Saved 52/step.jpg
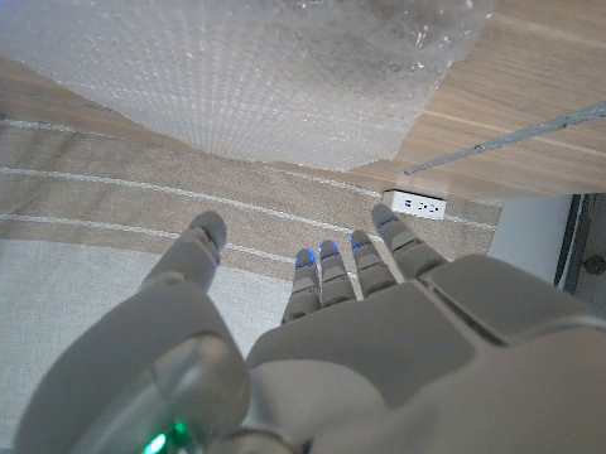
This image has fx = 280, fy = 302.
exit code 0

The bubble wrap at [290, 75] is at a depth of 0.216 metres.
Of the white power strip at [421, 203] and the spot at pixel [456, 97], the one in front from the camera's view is the spot at pixel [456, 97].
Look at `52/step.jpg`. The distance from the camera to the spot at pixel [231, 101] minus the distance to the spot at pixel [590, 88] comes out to 0.133 metres.
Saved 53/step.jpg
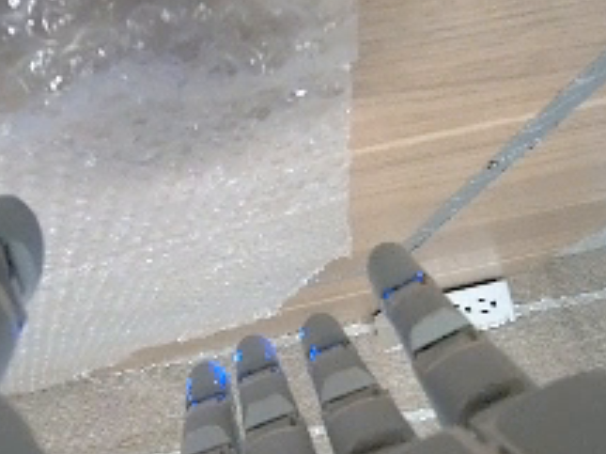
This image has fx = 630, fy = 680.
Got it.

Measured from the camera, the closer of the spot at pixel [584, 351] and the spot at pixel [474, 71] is the spot at pixel [474, 71].
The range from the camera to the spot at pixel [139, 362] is 0.697 metres.
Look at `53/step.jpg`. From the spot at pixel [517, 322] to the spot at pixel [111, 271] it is 0.617 metres.
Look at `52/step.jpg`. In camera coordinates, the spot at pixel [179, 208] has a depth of 0.734 metres.
